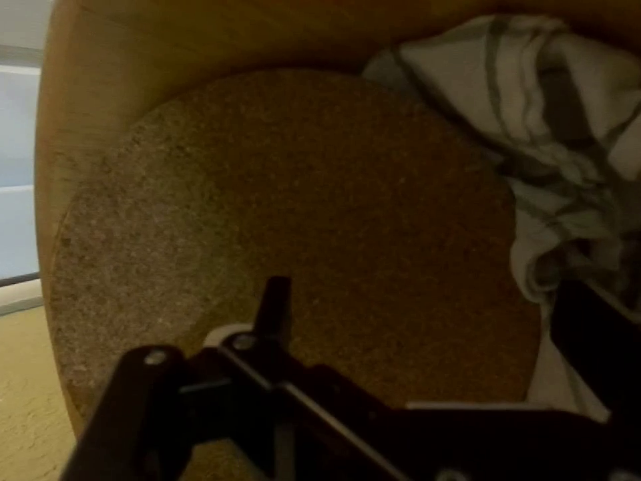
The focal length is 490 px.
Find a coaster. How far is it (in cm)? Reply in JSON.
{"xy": [272, 200], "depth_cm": 17.9}
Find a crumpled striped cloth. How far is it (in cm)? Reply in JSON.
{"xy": [591, 153], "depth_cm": 15.5}
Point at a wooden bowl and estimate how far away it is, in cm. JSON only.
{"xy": [97, 99], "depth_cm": 16.8}
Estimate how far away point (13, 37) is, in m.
0.683
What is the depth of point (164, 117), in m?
0.172
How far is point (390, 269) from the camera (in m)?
0.188
